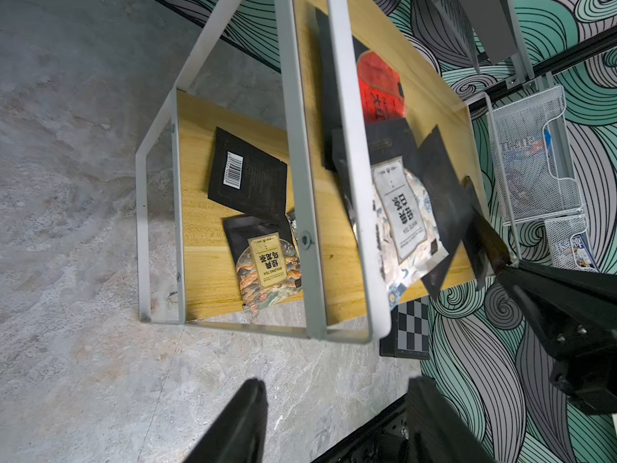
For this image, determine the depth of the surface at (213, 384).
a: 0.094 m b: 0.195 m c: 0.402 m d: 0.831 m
c

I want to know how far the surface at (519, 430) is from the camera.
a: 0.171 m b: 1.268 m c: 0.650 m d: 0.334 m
c

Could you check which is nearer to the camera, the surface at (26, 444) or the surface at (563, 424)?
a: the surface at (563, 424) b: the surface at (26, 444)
b

